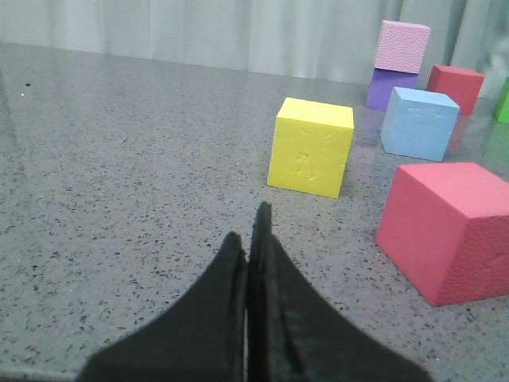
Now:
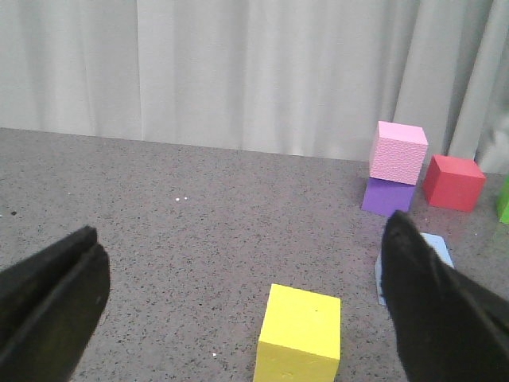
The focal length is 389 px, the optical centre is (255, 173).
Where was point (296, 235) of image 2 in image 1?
hidden
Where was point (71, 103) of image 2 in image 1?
[81, 19]
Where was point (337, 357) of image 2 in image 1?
[351, 127]
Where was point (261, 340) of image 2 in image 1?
[278, 116]
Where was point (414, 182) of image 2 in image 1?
[417, 71]
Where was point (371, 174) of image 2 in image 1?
[375, 64]
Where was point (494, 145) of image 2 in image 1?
[490, 69]
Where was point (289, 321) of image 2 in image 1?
[304, 112]
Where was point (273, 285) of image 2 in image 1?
[287, 99]
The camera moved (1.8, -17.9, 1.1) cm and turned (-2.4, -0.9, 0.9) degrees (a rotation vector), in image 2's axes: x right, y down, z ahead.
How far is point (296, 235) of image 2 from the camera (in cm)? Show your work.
In image 1: hidden, so can't triangulate
Estimated depth ≈ 50.2 cm
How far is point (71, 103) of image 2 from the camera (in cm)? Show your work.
In image 1: (81, 19)
Lens distortion: small
With the camera's turn undone = (81, 19) rotated by (2.4, 0.9, -0.9) degrees = (83, 4)
Shift in y = 4 - 103 = -99 px
Pixels from centre = 4 - 173 = -169 px
Depth = (focal length * move down - pixels from centre * move ahead) / shift = (389 * (-17.9) - (-169) * 1.1) / (-99) = (-6963.1 - (-185.9)) / (-99) = -6777.2 / (-99) = 68.5 cm
